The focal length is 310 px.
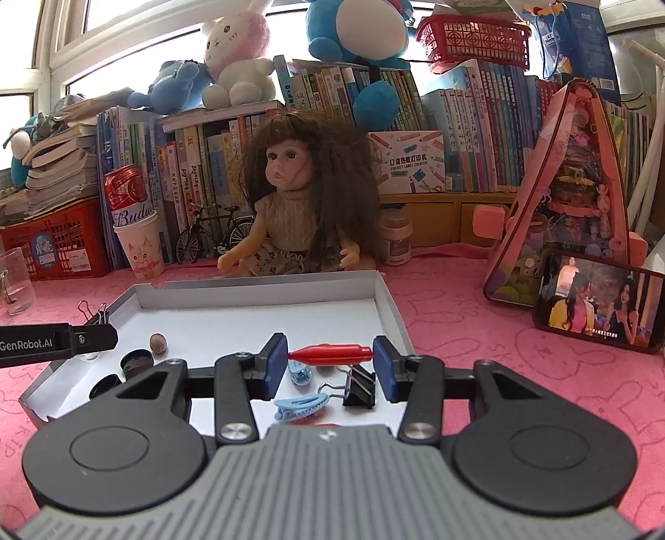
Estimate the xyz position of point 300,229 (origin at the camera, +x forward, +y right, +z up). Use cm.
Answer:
(40.0, -4.1, 5.2)

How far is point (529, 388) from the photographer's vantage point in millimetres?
68

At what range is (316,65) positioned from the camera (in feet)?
1.48

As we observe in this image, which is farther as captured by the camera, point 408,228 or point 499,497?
point 408,228

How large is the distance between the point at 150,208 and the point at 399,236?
38.6cm

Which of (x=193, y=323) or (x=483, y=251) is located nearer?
(x=193, y=323)

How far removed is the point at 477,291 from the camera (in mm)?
351

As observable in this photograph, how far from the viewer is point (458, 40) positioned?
1.314ft

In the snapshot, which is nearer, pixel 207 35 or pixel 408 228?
pixel 408 228

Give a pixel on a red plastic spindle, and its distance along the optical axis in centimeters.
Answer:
(330, 353), 14.6 centimeters

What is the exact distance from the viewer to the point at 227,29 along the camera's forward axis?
1.442ft

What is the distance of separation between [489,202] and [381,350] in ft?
1.41

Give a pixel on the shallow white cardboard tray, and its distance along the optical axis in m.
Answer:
[387, 309], 0.287 m

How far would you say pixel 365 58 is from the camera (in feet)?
1.49

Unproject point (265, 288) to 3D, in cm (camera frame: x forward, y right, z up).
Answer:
(34.3, -7.4, -2.1)

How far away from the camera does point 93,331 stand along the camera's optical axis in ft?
0.48

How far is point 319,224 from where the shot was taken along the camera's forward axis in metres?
0.39

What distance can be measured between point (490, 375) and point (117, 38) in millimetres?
957

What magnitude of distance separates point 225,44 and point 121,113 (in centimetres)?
22.7
